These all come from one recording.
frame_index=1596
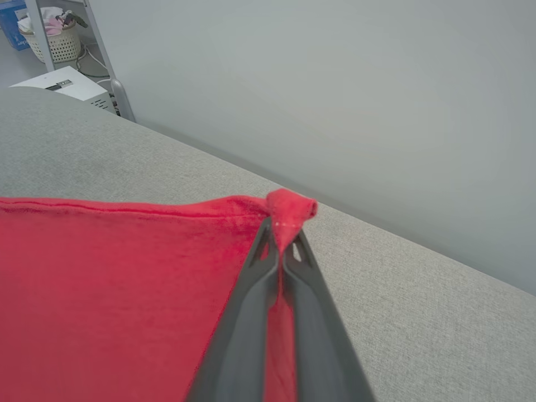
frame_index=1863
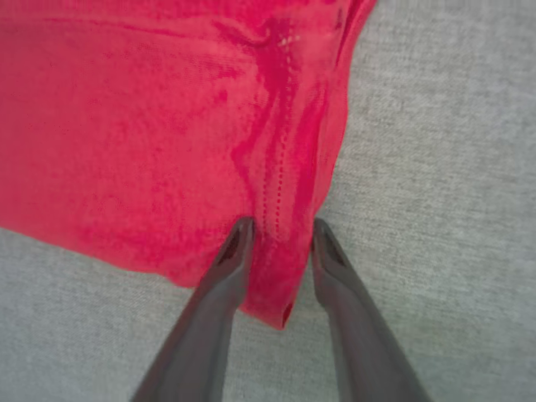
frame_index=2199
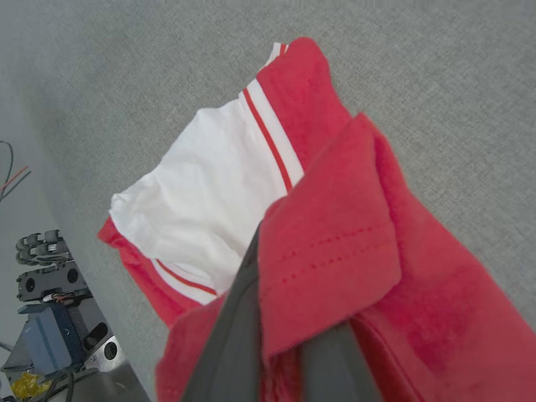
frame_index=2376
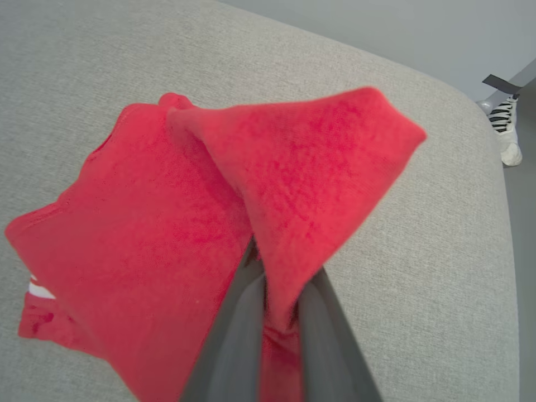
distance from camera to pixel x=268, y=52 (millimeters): 308
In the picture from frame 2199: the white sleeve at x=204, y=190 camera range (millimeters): 166
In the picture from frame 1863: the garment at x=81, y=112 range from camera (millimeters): 100
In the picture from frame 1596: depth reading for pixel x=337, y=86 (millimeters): 434
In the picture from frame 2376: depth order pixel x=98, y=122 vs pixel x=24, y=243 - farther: pixel x=98, y=122
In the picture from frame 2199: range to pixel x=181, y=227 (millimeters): 166
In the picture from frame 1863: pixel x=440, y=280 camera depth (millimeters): 91
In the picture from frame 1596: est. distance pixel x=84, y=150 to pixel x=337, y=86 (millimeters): 398
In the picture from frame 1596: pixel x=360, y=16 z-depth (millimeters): 353
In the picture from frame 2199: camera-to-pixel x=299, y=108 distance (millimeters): 161
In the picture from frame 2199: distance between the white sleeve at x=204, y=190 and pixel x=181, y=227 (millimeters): 27
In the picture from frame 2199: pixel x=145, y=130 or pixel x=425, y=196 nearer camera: pixel x=425, y=196
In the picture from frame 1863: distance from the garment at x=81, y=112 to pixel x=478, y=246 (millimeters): 146
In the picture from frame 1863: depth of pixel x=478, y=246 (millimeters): 88
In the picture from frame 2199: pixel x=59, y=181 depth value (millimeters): 255
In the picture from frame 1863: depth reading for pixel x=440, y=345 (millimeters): 95
